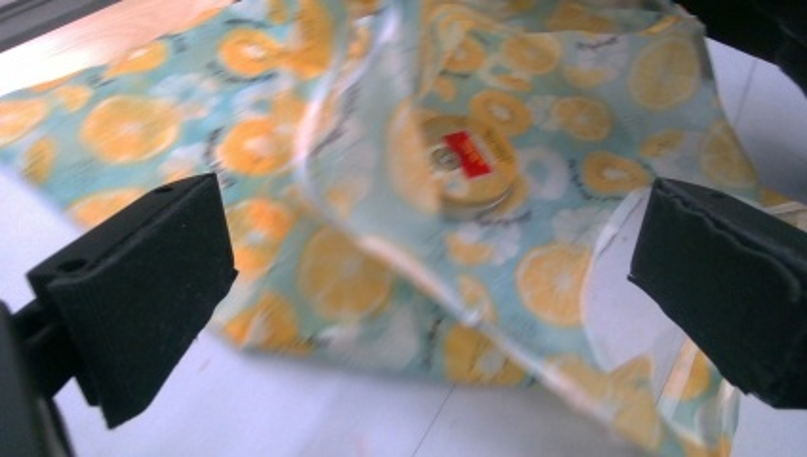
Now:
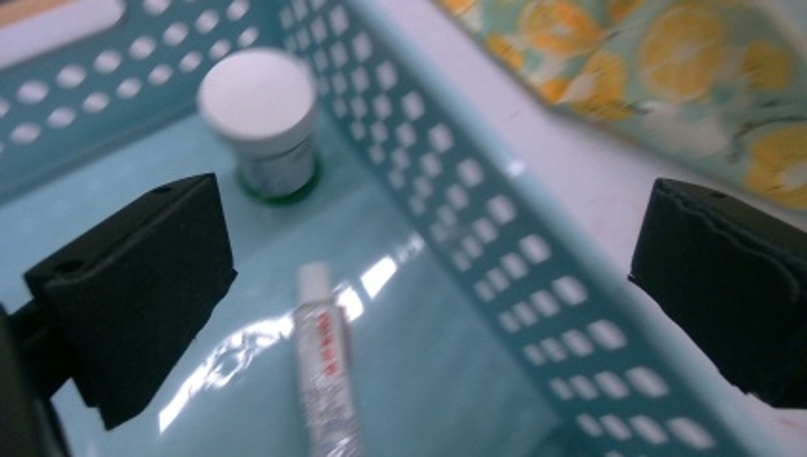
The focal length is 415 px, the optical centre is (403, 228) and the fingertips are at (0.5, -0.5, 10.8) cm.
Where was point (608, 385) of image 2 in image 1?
out of view
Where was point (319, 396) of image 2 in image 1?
out of view
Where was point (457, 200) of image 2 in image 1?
out of view
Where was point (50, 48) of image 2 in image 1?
out of view
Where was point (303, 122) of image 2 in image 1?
out of view
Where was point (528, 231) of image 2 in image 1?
out of view
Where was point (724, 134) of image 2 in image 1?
[416, 335]
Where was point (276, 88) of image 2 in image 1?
out of view
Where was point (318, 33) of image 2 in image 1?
out of view
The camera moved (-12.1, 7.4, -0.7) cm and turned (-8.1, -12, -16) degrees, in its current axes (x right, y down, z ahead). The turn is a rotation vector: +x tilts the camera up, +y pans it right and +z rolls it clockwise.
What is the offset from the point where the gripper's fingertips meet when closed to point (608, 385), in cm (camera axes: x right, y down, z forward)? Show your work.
Same point in image 1: out of view, so can't triangulate
Depth ≈ 12.4 cm
Right of the camera = (x − centre x) × depth ÷ focal length = (608 − 403) × 12.4 ÷ 415 = 6.1 cm
Down from the camera = (y − centre y) × depth ÷ focal length = (385 − 228) × 12.4 ÷ 415 = 4.7 cm
Offset = (right, down, depth) − fingertips = (6.1, 4.7, 12.4) − (0.5, -0.5, 10.8) = (5.6, 5.2, 1.6) cm
Between the fingers? no
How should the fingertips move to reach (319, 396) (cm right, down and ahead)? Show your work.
Same point in image 1: out of view, so can't triangulate
Depth ≈ 14.2 cm
Right of the camera = (x − centre x) × depth ÷ focal length = (319 − 403) × 14.2 ÷ 415 = -2.9 cm
Down from the camera = (y − centre y) × depth ÷ focal length = (396 − 228) × 14.2 ÷ 415 = 5.7 cm
Offset = (right, down, depth) − fingertips = (-2.9, 5.7, 14.2) − (0.5, -0.5, 10.8) = (-3.4, 6.2, 3.4) cm
Between the fingers? no
